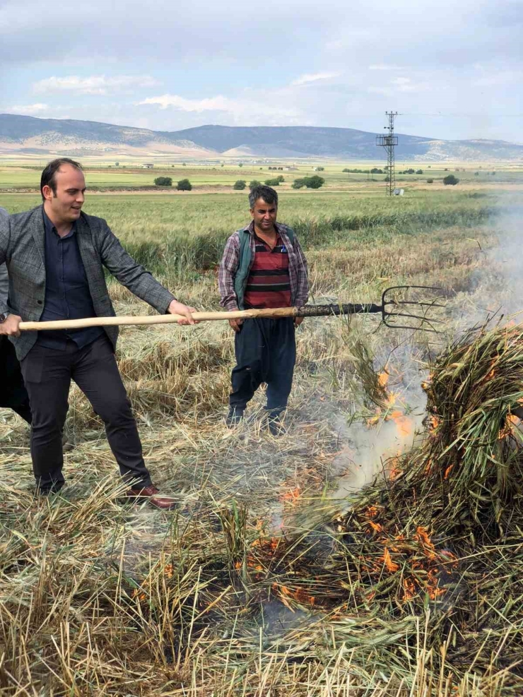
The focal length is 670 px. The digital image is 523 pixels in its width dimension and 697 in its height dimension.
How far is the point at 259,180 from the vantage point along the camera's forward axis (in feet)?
206

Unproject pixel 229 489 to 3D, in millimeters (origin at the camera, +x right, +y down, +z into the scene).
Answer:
(-185, 811, 3887)

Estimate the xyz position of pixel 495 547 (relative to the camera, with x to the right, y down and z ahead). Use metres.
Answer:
(1.00, 0.85, 2.87)

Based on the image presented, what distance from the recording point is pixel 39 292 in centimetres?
358

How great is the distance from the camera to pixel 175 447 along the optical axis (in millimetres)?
4574

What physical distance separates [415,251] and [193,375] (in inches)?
313

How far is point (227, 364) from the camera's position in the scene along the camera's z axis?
624cm

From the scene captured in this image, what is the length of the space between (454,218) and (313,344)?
1444 centimetres

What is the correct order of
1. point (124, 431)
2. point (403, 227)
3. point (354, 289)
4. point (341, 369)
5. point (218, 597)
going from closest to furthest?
point (218, 597), point (124, 431), point (341, 369), point (354, 289), point (403, 227)

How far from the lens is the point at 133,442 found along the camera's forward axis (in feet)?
12.5

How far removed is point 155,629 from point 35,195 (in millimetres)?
33079

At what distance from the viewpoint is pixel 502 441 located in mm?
2934

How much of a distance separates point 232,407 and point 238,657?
2558 millimetres

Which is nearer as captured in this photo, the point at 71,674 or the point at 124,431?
the point at 71,674

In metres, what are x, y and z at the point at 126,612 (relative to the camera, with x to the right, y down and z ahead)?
(-0.54, 1.06, 2.70)

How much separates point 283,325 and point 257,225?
0.73 m

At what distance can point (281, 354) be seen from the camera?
4.84 meters

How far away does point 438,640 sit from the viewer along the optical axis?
8.14 feet

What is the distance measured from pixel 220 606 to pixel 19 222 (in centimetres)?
218

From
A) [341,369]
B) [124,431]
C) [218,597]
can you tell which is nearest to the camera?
[218,597]

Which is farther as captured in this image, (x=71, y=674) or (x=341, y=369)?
(x=341, y=369)

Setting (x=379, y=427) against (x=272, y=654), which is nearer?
(x=272, y=654)

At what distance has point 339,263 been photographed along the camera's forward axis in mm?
12102
